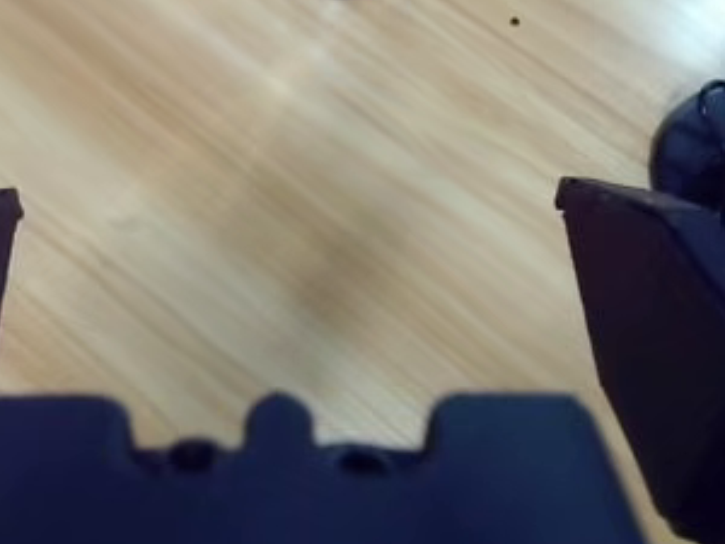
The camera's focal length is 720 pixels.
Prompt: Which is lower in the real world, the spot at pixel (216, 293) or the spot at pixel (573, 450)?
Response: The spot at pixel (216, 293).

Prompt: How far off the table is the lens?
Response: 13.2 inches.

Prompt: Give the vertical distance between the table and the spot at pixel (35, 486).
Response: 10.9 inches.

